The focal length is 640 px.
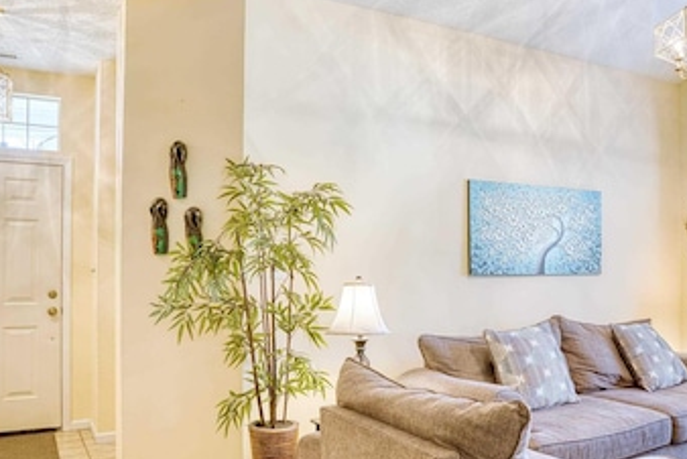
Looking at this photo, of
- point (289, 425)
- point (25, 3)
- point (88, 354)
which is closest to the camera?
point (289, 425)

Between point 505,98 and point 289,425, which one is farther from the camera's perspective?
point 505,98

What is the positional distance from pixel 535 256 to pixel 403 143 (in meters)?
1.27

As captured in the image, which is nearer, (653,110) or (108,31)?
(108,31)

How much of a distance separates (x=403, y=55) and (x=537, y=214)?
1431mm

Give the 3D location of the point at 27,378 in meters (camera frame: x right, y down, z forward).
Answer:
(-2.37, 1.14, 4.89)

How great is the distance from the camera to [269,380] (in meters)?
3.13

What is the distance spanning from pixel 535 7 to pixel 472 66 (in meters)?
0.52

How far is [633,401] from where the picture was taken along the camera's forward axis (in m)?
3.53

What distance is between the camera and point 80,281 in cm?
506

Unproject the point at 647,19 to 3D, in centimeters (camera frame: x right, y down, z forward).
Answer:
(211, -144, 441)

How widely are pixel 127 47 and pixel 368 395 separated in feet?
8.56

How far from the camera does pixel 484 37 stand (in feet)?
14.2

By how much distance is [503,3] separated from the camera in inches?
158

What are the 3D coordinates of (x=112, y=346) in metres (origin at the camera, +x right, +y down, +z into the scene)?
(-1.60, 0.83, 4.52)

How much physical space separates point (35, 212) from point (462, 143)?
321cm

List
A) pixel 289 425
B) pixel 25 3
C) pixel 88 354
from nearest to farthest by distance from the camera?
pixel 289 425 → pixel 25 3 → pixel 88 354

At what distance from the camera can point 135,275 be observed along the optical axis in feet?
11.7

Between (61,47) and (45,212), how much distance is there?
1.23 metres

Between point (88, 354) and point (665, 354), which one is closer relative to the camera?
point (665, 354)

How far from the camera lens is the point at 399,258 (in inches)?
153

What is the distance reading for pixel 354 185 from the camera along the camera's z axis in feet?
12.4

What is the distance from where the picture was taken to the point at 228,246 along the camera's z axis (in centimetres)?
346
